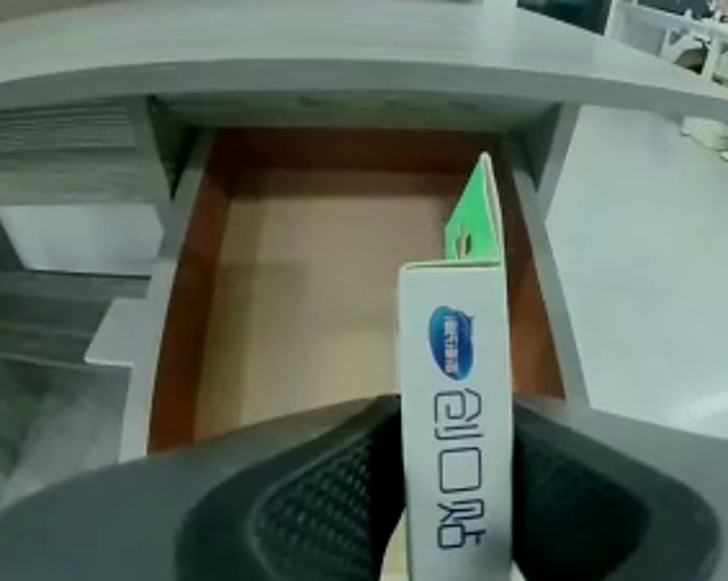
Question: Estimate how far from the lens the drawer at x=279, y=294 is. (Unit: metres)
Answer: Maybe 0.240 metres.

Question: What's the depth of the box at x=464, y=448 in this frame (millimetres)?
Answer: Estimated at 84 millimetres.

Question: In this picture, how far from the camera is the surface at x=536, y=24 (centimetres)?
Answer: About 23.9 centimetres from the camera.

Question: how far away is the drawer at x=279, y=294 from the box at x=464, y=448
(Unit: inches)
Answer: Roughly 6.9 inches.

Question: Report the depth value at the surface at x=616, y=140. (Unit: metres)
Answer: 1.684 metres from the camera.

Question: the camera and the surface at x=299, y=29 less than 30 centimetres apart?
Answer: Yes

